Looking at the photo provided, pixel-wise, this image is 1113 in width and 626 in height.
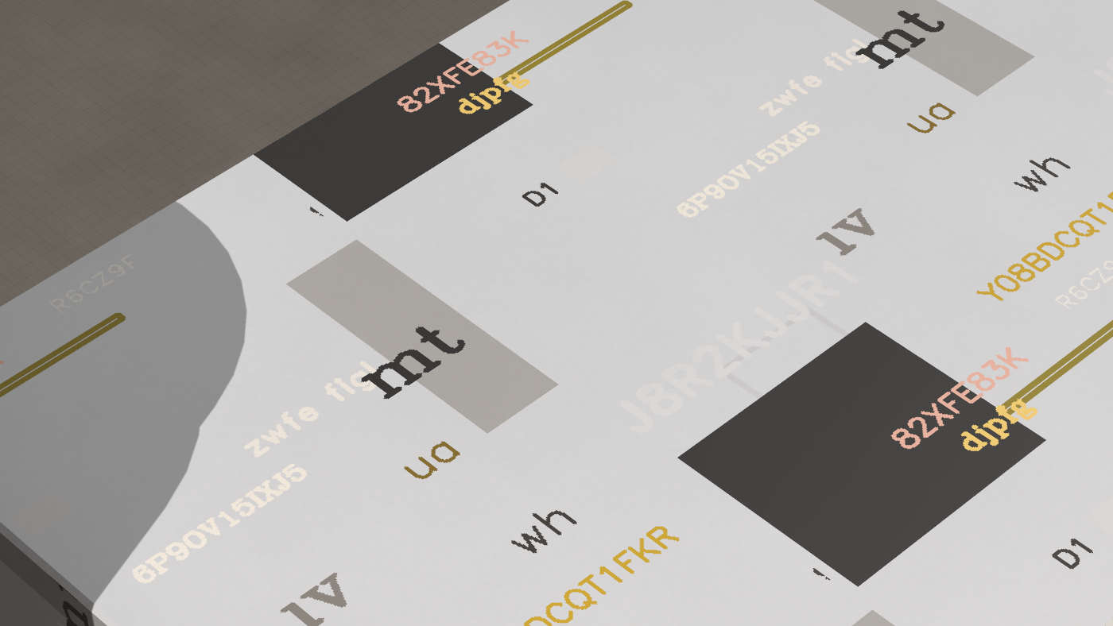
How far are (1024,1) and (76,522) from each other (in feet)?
0.574

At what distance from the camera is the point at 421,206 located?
0.474m

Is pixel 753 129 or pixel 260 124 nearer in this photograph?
pixel 753 129

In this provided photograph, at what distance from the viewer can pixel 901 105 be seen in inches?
19.21

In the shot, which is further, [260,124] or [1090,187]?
[260,124]

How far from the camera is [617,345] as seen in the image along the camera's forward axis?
45.1 cm

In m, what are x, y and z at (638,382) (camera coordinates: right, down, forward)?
(0.011, 0.010, 0.446)

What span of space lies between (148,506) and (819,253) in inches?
4.10

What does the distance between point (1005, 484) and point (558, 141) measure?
0.309 feet

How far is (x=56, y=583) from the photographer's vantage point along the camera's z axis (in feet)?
1.390

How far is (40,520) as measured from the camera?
0.430 metres

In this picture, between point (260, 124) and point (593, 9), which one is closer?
point (593, 9)

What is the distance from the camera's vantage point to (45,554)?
426 mm

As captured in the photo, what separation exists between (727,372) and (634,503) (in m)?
0.028

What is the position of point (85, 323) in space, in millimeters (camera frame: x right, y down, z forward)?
(-67, 2, 458)

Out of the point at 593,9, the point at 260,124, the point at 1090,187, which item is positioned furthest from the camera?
the point at 260,124

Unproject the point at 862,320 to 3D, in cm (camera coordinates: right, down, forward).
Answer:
(4.3, 0.1, 45.4)

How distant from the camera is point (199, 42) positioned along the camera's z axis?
73.89 inches

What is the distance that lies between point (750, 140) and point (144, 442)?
10.5 centimetres

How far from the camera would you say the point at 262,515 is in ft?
1.409

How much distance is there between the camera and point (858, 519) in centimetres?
42.6

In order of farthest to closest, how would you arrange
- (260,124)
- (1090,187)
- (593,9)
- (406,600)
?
(260,124) → (593,9) → (1090,187) → (406,600)
